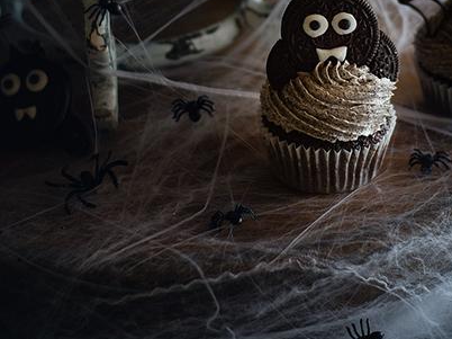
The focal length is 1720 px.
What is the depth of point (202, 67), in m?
0.895
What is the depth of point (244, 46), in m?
0.916
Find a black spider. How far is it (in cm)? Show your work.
Position in the image: (88, 180)
Edges: (64, 202), (126, 160)
Apparent size = √((126 − 64)² + (202 − 160)²) = 75 px
True size ≈ 3.5 cm
Depth = focal length × true size ÷ apparent size = 1720 × 3.5 ÷ 75 = 80.3 cm
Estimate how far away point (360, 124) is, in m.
0.771
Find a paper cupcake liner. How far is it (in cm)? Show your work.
Position in the image: (325, 164)
Edges: (271, 163), (381, 164)
Apparent size = √((381 − 271)² + (164 − 163)²) = 110 px
True size ≈ 5.0 cm
Depth = focal length × true size ÷ apparent size = 1720 × 5.0 ÷ 110 = 78.2 cm
